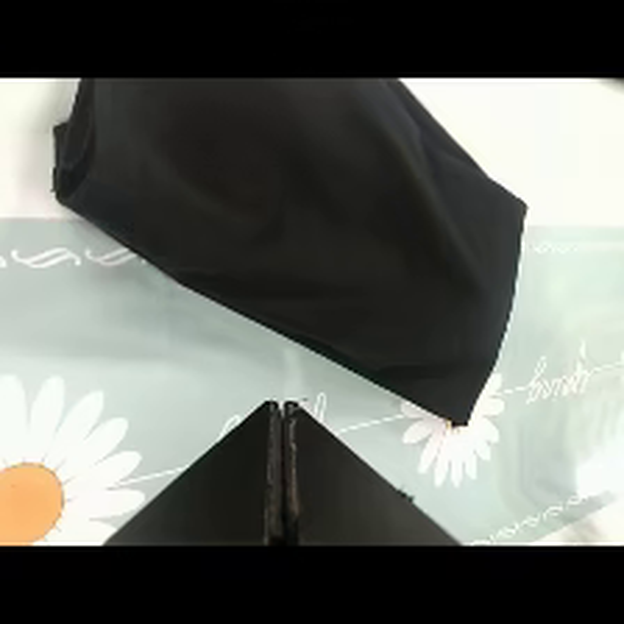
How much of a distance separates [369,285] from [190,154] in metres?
0.14

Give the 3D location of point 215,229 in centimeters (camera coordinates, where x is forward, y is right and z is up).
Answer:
(36.2, -4.0, 5.0)

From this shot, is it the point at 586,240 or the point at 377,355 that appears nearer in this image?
the point at 377,355

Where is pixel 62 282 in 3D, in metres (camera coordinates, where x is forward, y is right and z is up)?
(0.314, -0.107, 0.019)

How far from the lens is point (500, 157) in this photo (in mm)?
524

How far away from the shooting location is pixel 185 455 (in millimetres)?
355

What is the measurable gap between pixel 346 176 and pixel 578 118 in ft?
0.98

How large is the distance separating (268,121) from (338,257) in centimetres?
9.3

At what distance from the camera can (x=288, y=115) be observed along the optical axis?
389 millimetres

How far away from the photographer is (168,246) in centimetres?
34.7

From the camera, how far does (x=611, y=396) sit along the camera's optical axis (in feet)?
2.07

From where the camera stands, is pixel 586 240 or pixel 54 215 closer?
pixel 54 215

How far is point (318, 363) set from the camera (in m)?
0.41

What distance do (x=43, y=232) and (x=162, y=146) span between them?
0.252 feet

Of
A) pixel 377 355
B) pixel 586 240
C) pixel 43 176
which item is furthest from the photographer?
pixel 586 240

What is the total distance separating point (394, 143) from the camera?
42.9 cm

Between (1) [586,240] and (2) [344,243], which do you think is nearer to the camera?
(2) [344,243]

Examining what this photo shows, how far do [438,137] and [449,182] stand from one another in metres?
0.03

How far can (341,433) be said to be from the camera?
1.383 ft

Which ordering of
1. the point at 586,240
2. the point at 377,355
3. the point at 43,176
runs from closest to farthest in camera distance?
the point at 43,176 → the point at 377,355 → the point at 586,240

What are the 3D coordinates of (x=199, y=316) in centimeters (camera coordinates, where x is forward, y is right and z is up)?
(35.9, -4.9, 0.4)

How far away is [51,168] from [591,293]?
0.49 meters

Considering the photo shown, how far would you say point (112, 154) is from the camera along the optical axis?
32.5 centimetres
